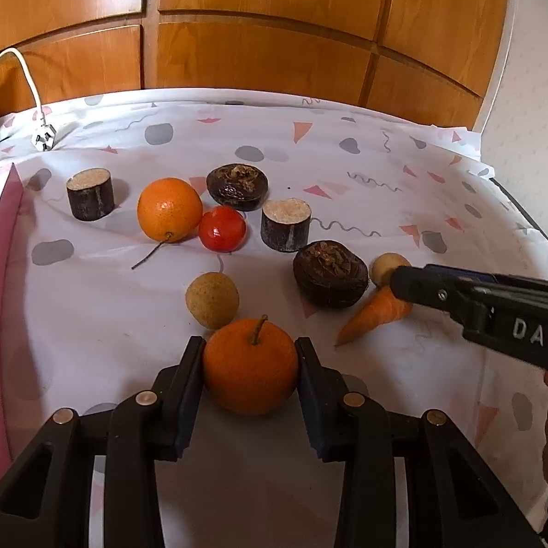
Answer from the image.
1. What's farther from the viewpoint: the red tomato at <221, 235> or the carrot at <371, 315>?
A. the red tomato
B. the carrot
A.
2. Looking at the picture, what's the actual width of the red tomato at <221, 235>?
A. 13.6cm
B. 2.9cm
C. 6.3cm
B.
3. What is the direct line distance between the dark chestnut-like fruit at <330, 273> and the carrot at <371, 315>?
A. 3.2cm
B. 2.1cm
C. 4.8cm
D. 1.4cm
A.
